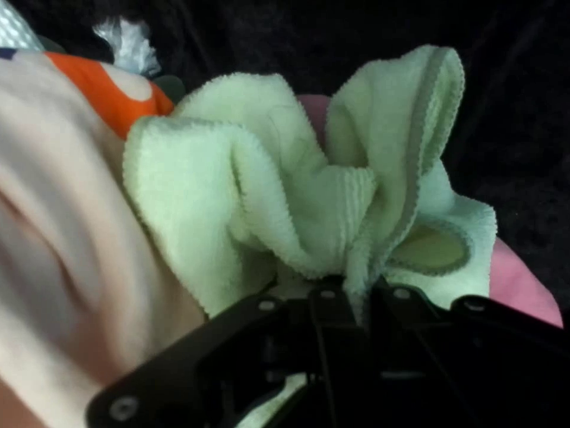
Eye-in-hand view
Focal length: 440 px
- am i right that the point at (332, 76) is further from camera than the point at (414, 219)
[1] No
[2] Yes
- 2
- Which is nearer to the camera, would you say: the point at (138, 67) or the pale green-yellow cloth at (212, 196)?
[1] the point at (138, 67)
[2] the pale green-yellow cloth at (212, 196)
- 2
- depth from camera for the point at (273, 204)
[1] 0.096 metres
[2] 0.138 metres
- 2
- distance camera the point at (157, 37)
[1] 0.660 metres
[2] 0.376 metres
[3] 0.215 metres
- 3
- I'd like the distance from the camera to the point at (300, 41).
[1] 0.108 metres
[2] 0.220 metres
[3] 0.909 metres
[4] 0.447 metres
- 2
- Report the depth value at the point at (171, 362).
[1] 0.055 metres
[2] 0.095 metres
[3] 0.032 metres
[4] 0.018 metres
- 2
